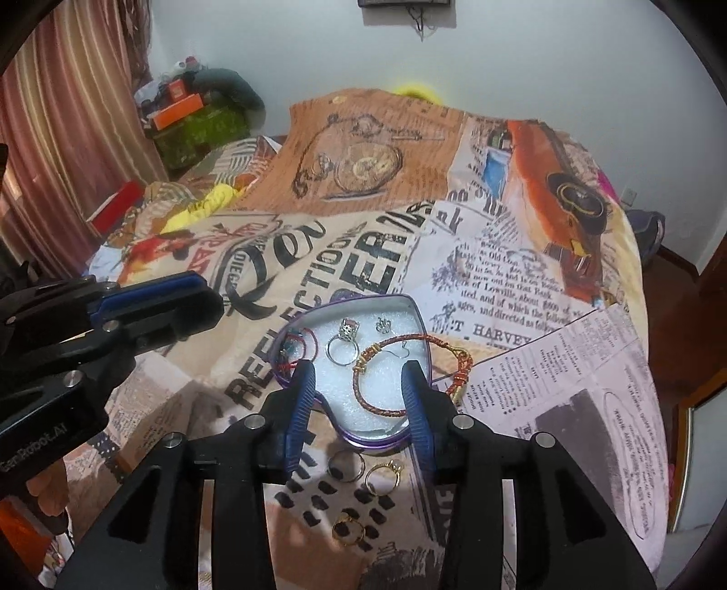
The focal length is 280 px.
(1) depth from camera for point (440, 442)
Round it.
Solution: 0.07 metres
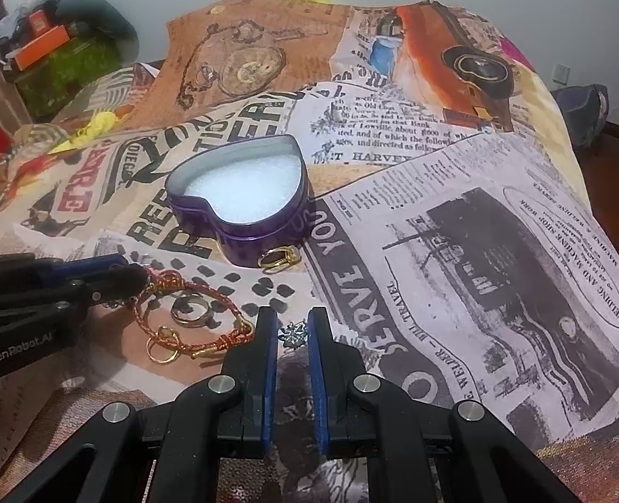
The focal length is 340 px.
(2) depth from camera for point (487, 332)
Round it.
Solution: 0.15 metres
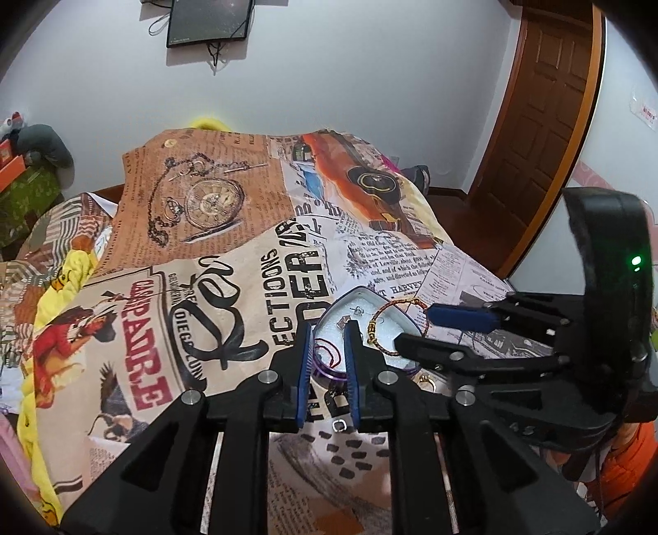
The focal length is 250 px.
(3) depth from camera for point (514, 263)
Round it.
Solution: 1.05 metres
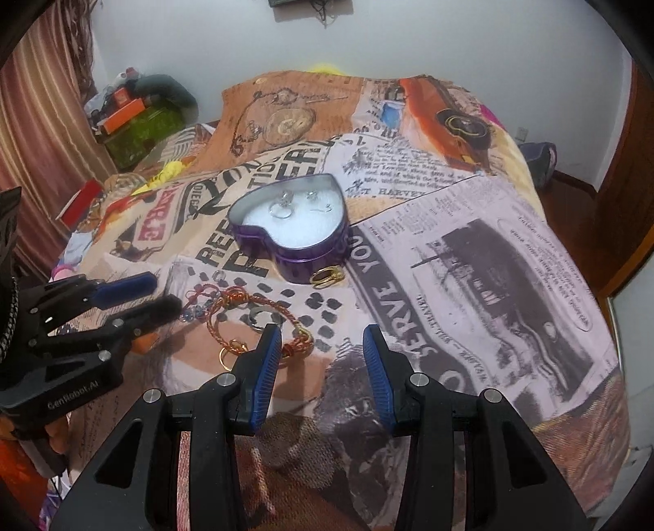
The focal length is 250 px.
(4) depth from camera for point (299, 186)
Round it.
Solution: 0.22 metres
